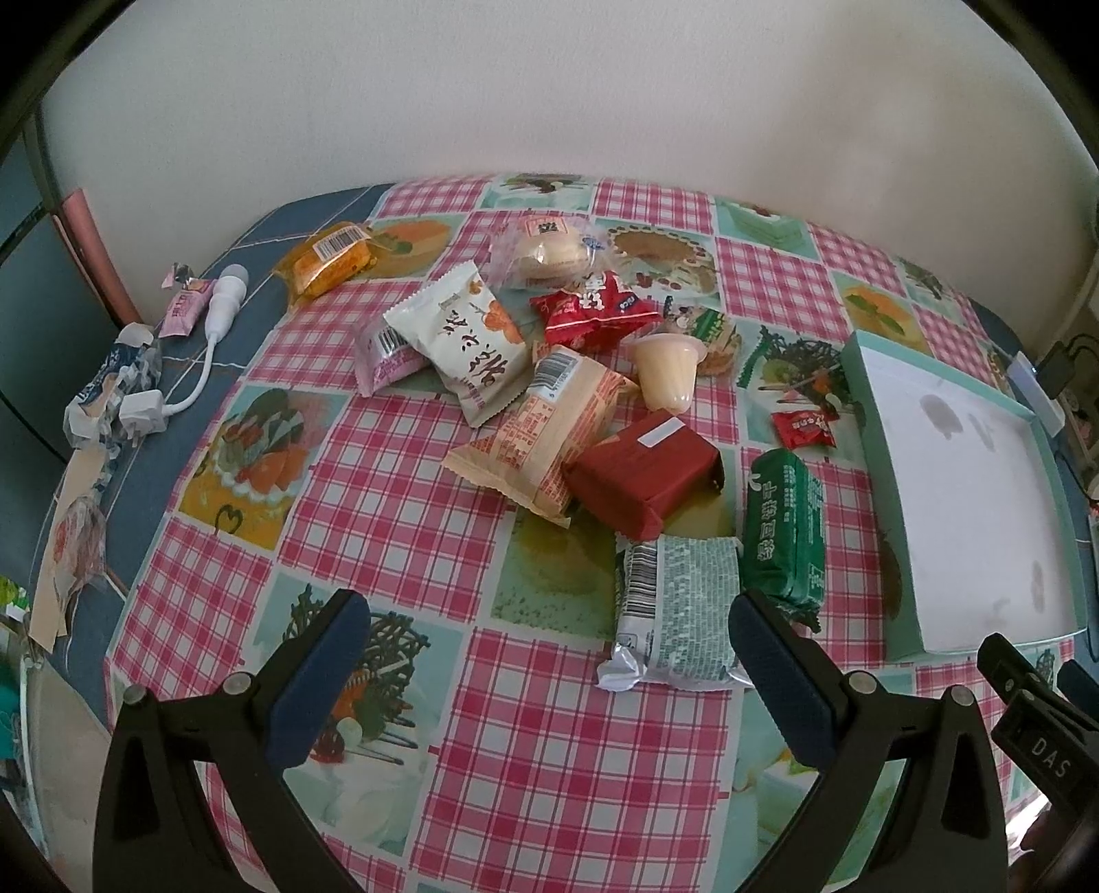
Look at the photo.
**If the photo were mistakenly rotated 180 degrees and then flipped top-to-bottom, which side of centre would the dark green packet near (x=787, y=529) be on, left or right?**
Left

**Nudging the dark green packet near (x=787, y=529) so it sits further from the image's vertical centre line means moving it which way, right or left?**
Right

**Which direction word would mislead someone about where the pale green packet near (x=677, y=612) is relative to the white packet near (x=468, y=337), left or right?**
Left

**Putting the jelly cup and the white packet near (x=468, y=337) in a lunchbox without changing their sideways order in the image, on which side does the jelly cup end up: left or right?**
Right

